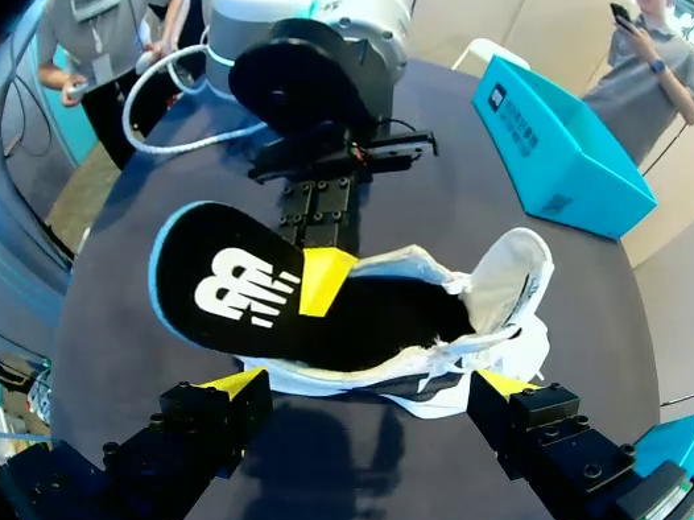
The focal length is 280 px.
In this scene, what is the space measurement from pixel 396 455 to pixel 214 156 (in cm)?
42.0

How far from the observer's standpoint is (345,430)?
8.03 inches

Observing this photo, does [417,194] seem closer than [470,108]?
Yes

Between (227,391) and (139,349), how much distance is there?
0.728 feet

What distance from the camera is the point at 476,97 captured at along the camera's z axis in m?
0.505

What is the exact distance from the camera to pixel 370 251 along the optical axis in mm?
294

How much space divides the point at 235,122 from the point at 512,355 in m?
0.485

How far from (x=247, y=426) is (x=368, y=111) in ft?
0.539

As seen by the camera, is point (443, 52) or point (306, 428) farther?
point (443, 52)

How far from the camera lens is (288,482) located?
17.5cm

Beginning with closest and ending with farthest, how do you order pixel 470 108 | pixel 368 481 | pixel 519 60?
pixel 368 481 < pixel 470 108 < pixel 519 60

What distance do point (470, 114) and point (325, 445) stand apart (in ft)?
2.052

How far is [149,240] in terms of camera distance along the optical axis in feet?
0.888

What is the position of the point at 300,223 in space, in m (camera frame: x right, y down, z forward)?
(-0.027, -0.021, 0.159)

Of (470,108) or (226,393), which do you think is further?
(470,108)

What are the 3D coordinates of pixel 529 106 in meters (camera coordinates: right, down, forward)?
(0.293, -0.261, 0.334)

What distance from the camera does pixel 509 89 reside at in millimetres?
382

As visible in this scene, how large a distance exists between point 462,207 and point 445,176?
0.060 metres

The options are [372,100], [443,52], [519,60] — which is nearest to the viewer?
[372,100]

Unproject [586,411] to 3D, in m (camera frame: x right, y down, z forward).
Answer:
(0.303, 0.193, 0.215)

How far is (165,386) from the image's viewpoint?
20.0 centimetres

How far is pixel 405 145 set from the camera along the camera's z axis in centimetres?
14.1

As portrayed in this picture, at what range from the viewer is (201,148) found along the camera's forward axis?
353mm
